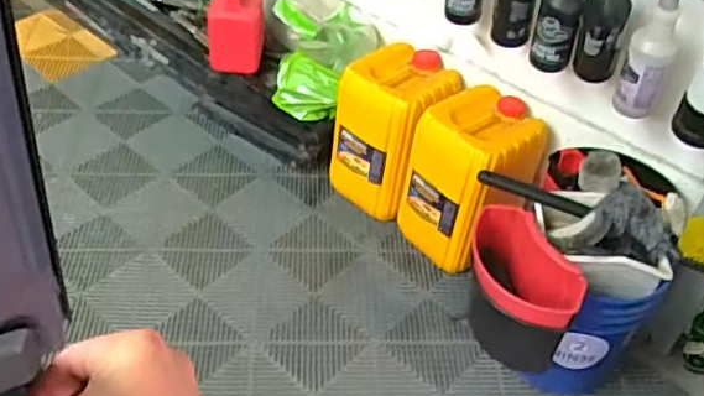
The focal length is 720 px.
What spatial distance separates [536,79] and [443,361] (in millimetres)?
683

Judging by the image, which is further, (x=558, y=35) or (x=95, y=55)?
(x=95, y=55)

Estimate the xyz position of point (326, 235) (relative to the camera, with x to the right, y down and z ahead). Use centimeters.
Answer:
(-6.8, 9.9, 189.1)

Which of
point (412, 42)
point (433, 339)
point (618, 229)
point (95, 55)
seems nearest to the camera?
point (618, 229)

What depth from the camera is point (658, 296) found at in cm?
135.4

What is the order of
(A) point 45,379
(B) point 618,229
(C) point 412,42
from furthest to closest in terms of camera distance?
(C) point 412,42 > (B) point 618,229 > (A) point 45,379

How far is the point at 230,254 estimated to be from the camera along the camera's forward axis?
1828 millimetres

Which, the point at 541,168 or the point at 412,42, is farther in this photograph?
the point at 412,42

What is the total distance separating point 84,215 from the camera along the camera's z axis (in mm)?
1909

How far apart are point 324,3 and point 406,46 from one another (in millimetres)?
300

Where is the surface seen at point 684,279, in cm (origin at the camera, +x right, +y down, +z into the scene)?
(73.6, 17.9, 159.7)

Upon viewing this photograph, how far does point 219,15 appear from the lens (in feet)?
6.403

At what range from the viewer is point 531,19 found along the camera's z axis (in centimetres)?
143.3

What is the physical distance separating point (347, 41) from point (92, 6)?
108.1 centimetres

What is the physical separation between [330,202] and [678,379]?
37.94 inches

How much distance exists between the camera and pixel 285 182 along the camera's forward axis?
1.990 meters

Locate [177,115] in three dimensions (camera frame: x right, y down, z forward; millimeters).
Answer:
(-523, -247, 2151)

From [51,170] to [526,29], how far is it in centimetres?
139.2

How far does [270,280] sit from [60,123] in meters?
0.861

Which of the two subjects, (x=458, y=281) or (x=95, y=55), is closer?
(x=458, y=281)

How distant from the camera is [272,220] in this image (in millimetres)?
1907

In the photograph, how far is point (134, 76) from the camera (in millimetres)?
2343

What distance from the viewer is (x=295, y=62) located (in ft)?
6.739
